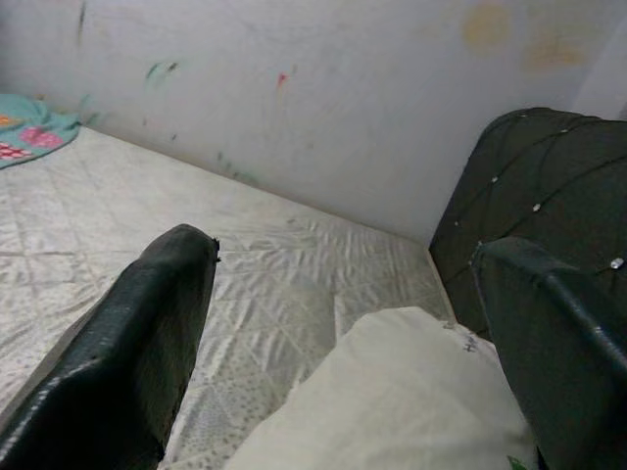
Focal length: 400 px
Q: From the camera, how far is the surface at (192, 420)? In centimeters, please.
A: Roughly 52.4 centimeters.
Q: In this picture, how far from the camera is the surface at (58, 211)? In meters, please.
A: Depth: 0.870 meters.
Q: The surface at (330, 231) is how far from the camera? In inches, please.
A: It's about 48.7 inches away.
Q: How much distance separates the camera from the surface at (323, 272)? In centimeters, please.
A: It's 99.8 centimeters away.
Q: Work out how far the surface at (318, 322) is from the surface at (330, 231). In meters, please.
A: Approximately 0.467 meters.
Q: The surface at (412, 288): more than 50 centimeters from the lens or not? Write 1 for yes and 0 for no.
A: 1
